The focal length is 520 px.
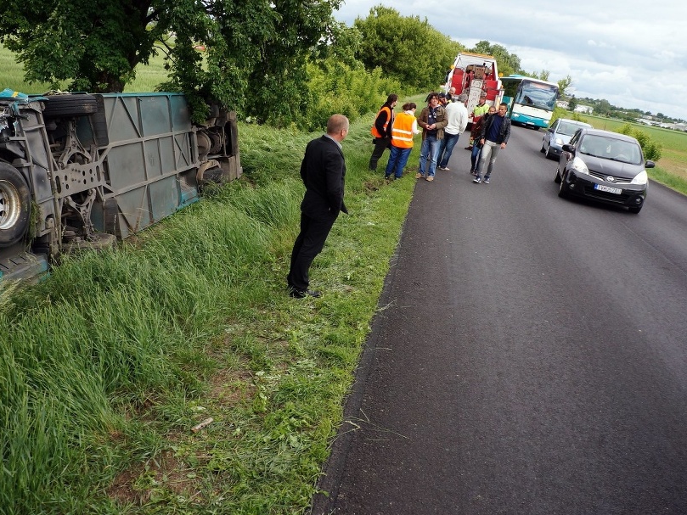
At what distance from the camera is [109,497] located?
307 centimetres

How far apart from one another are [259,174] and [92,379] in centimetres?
904

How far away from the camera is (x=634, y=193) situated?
1199 cm

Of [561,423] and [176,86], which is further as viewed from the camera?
[176,86]

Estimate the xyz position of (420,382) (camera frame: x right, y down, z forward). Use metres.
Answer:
(0.69, 1.12, 4.61)

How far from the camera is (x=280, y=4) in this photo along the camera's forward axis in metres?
10.0

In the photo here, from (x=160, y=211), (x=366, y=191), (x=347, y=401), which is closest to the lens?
(x=347, y=401)

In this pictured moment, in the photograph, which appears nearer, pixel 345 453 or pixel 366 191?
pixel 345 453

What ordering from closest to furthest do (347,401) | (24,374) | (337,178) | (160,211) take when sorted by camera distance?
(24,374)
(347,401)
(337,178)
(160,211)

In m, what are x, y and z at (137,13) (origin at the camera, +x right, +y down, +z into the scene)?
(-4.10, -4.85, 10.32)

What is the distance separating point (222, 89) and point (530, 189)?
8708 millimetres

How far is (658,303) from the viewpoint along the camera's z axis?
6974 mm

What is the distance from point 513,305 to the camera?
640 cm

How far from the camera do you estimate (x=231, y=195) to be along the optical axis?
31.5ft

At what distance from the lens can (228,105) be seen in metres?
9.60

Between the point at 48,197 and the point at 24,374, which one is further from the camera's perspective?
the point at 48,197

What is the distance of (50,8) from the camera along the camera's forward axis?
30.5ft

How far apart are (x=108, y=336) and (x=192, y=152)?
6925 millimetres

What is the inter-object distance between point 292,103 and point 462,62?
62.1 feet

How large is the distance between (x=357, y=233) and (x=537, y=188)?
7970mm

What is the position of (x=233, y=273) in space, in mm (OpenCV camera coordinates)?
(-1313, 193, 6208)

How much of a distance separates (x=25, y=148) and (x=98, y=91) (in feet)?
16.4

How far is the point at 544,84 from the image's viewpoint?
105ft
